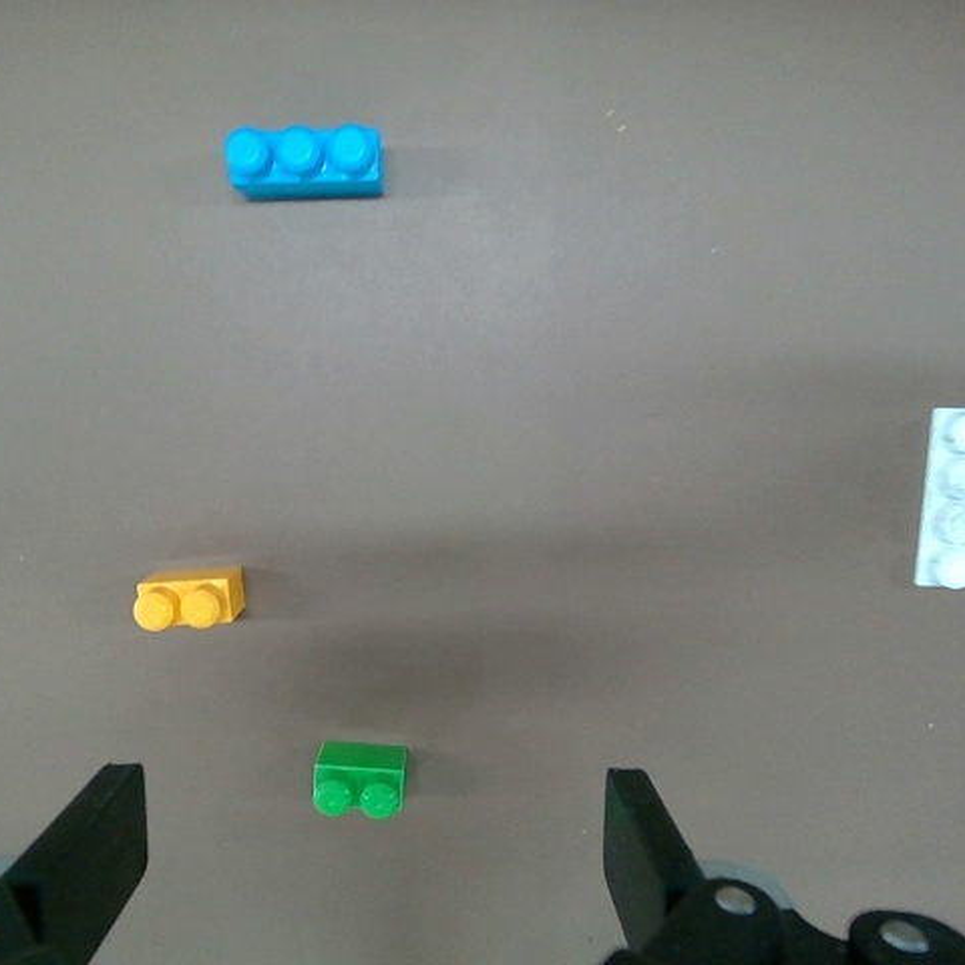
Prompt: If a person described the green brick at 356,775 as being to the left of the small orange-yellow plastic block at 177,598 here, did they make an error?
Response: yes

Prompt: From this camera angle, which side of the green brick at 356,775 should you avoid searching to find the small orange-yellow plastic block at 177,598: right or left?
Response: right

